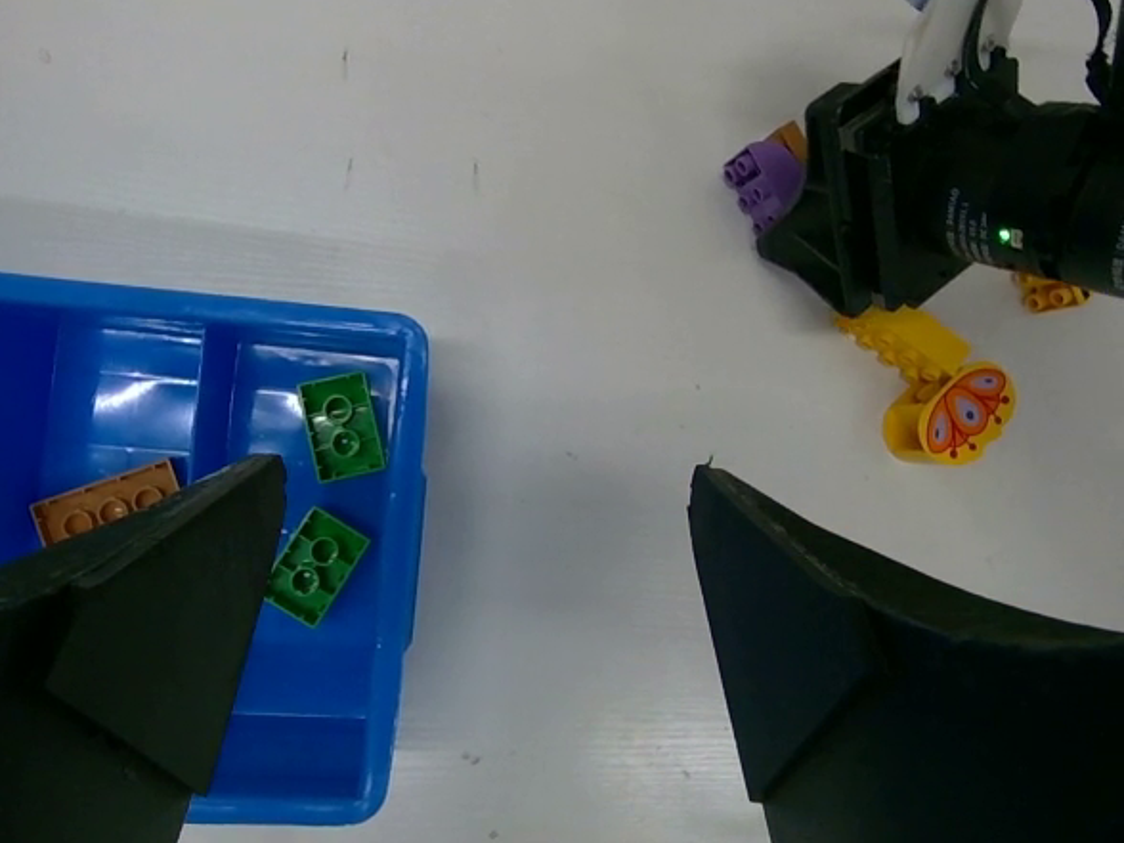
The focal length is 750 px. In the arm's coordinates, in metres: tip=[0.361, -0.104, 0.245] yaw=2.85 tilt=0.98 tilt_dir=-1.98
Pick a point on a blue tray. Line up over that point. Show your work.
Blue tray: at (16, 350)
Where the gripper would land: (424, 469)
Offset right in the picture ≈ -0.173 m
Offset up in the picture ≈ 0.047 m
Picture right, in the arm's axes = (cos(yaw), sin(yaw)) = (cos(2.85), sin(2.85)) = (-0.958, 0.287)
Picture up, in the arm's axes = (-sin(yaw), cos(yaw)) = (-0.287, -0.958)
Move = offset right * picture right + offset up * picture up = -0.173 * (-0.958, 0.287) + 0.047 * (-0.287, -0.958) = (0.152, -0.095) m
Target = tip + move = (0.361, -0.104) + (0.152, -0.095) = (0.513, -0.199) m
Distance to move = sqrt(0.152^2 + (-0.095)^2) = 0.179 m
Lined up before moving (within 0.02 m)? 0.179 >= 0.02, so no
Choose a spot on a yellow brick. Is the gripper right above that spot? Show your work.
Yellow brick: at (901, 335)
Where the gripper would land: (424, 469)
Offset right in the picture ≈ 0.242 m
Offset up in the picture ≈ 0.071 m
Picture right, in the arm's axes = (cos(yaw), sin(yaw)) = (cos(2.85), sin(2.85)) = (-0.958, 0.287)
Picture up, in the arm's axes = (-sin(yaw), cos(yaw)) = (-0.287, -0.958)
Move = offset right * picture right + offset up * picture up = 0.242 * (-0.958, 0.287) + 0.071 * (-0.287, -0.958) = (-0.252, 0.001) m
Target = tip + move = (0.361, -0.104) + (-0.252, 0.001) = (0.109, -0.103) m
Distance to move = sqrt((-0.252)^2 + 0.001^2) = 0.252 m
Lined up (within 0.02 m)? 0.252 >= 0.02, so no
